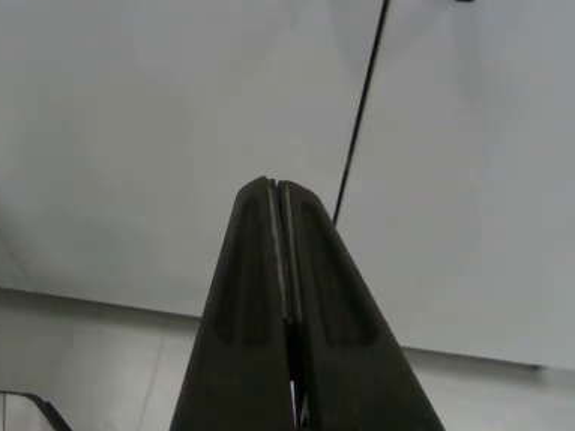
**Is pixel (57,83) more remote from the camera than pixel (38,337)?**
no

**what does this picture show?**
a closed dark gripper in front of flat white panels, probably cabinet doors, with a narrow dark gap between them.

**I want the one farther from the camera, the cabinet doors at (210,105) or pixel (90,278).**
pixel (90,278)

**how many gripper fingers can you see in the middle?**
two fingers

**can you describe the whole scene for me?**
a dark gripper with its fingers together points up from the bottom of the frame towards large, plain white panels that look like cabinet doors. a thin dark gap runs between the panels, and a pale grey surface shows below their bottom edge. there's also a bit of something with a dark curved rim in the bottom left corner.

